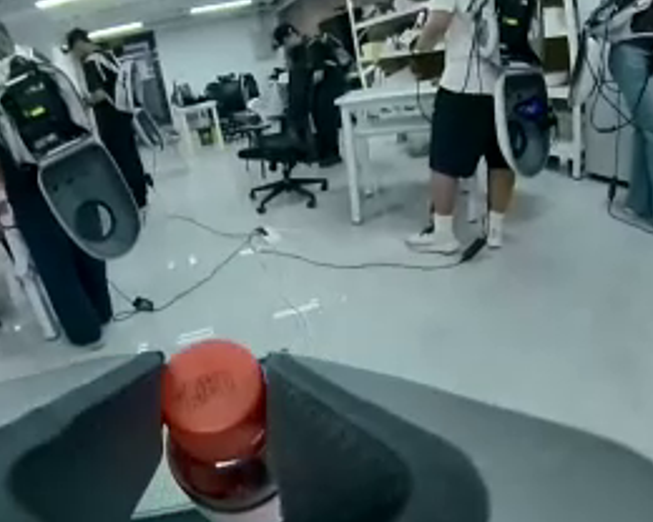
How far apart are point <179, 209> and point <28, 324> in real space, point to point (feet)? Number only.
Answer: 5.6
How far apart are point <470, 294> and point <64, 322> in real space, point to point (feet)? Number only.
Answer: 5.9
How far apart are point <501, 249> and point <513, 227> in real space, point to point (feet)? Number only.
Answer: 0.9
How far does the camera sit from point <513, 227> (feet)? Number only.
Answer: 7.3
